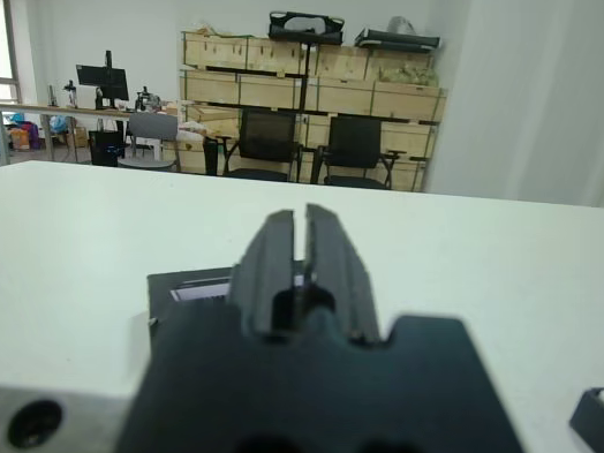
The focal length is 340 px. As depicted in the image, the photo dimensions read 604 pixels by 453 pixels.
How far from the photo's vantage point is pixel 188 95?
2.595m

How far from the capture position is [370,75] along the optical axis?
257.1cm

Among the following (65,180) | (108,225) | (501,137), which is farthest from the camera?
(501,137)

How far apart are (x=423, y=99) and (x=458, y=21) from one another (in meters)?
0.505

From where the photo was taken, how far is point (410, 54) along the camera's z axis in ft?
8.410

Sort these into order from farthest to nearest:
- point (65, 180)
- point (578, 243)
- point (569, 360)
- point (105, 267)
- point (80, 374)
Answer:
point (65, 180) > point (578, 243) > point (105, 267) > point (569, 360) > point (80, 374)

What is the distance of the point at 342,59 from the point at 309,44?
0.866 feet

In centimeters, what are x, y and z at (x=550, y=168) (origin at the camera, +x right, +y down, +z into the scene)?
(165.6, -38.3, 232.2)

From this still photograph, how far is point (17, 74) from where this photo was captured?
357.6 centimetres

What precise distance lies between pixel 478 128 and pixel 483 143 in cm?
10.5

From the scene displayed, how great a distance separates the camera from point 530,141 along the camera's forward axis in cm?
230.6

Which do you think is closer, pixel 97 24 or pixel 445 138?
pixel 445 138

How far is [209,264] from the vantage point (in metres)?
0.284

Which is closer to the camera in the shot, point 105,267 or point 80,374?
point 80,374

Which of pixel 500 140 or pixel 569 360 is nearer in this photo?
pixel 569 360

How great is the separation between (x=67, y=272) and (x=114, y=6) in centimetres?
394.9

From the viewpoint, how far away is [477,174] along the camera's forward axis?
7.861 feet

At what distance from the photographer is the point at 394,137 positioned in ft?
8.355

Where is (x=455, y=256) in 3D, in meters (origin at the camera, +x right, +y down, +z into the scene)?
(0.158, 0.031, 0.351)

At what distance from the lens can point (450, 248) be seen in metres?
0.375

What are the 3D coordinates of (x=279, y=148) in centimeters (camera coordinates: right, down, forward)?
(-15.2, -52.7, 232.0)

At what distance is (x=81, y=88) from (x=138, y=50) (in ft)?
2.862

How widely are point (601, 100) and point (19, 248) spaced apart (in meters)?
2.988
